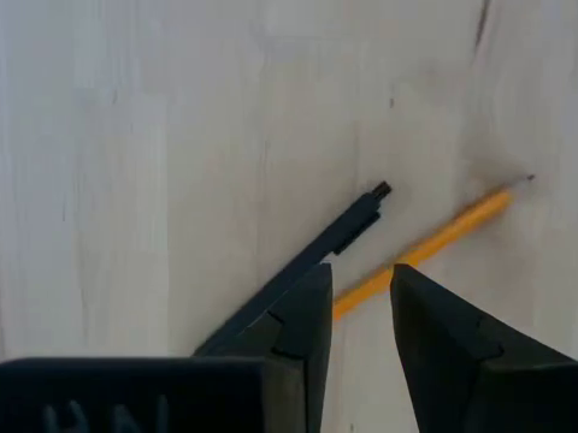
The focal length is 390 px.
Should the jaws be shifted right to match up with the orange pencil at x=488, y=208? Yep
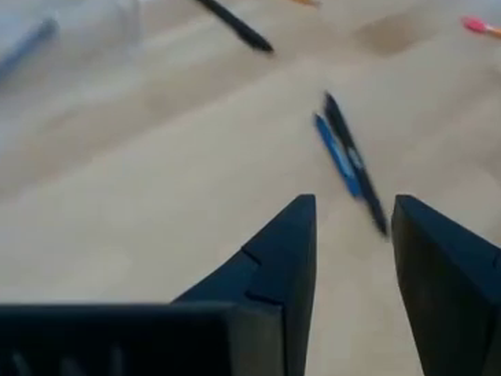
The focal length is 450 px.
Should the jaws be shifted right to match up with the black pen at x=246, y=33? Nope
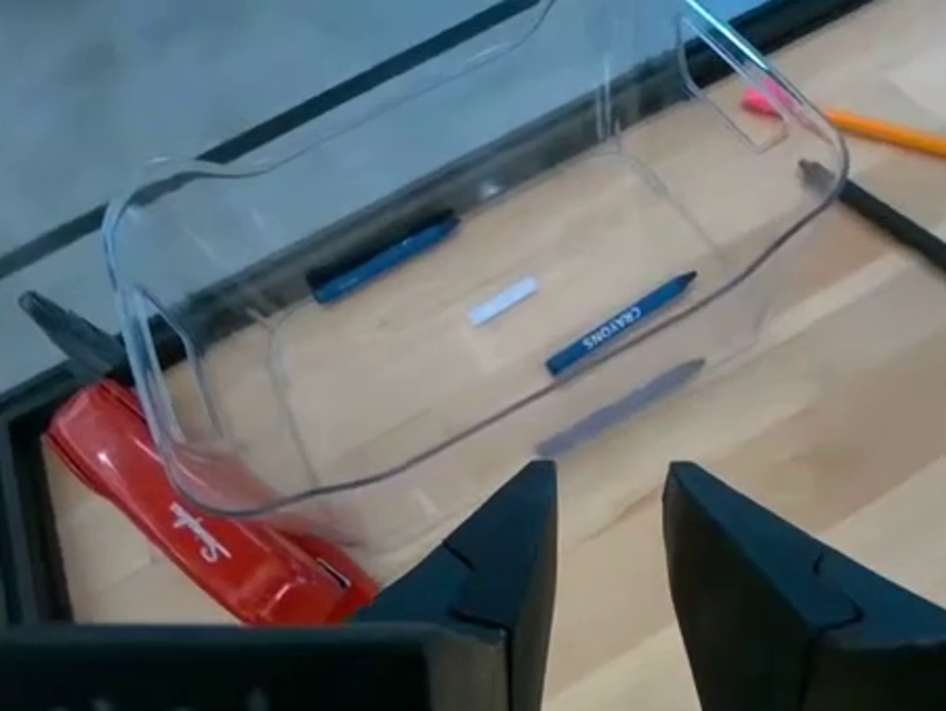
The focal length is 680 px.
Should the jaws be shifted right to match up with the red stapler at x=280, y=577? Nope
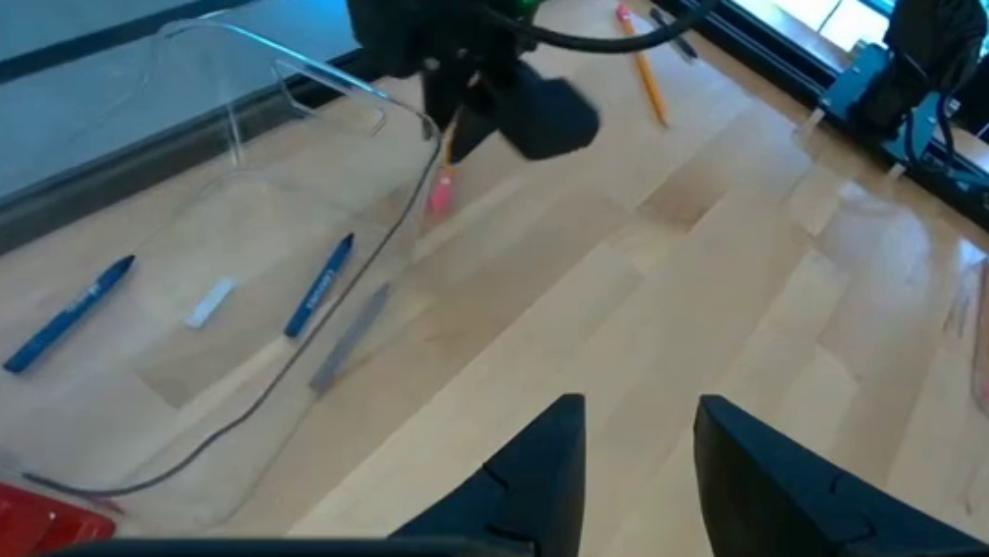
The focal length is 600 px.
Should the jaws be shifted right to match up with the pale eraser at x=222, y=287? Nope
